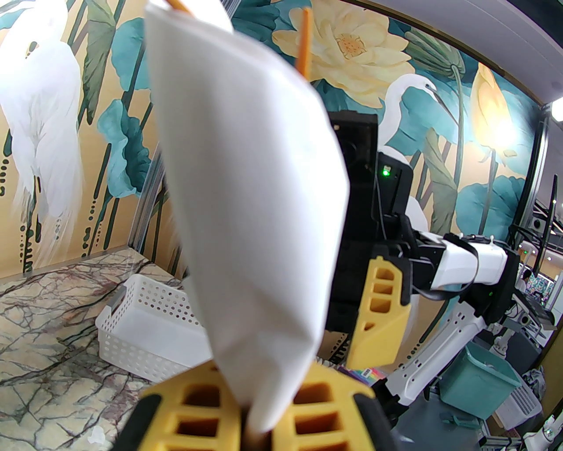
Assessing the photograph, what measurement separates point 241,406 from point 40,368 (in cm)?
46.3

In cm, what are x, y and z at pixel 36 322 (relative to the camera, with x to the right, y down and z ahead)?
(-40.2, 19.4, 39.0)

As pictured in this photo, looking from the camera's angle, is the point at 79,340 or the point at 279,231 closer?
the point at 279,231

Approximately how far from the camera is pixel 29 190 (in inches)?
18.00

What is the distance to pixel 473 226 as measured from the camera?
0.598 m

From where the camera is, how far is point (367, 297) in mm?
132

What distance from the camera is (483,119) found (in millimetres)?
558

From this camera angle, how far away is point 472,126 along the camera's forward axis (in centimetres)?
57.3

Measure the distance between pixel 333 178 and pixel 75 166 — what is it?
0.670 m

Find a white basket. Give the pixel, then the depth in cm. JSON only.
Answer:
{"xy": [145, 326], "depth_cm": 54.4}

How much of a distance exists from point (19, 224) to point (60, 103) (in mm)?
262

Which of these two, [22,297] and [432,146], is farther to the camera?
[432,146]

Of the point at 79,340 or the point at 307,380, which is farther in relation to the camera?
the point at 79,340

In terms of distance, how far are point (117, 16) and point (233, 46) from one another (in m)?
0.637

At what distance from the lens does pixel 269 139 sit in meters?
0.042

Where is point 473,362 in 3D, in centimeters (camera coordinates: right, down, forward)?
(59.0, 39.5, 53.5)

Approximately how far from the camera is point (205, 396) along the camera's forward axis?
0.069 metres

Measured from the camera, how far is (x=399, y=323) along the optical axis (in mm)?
121
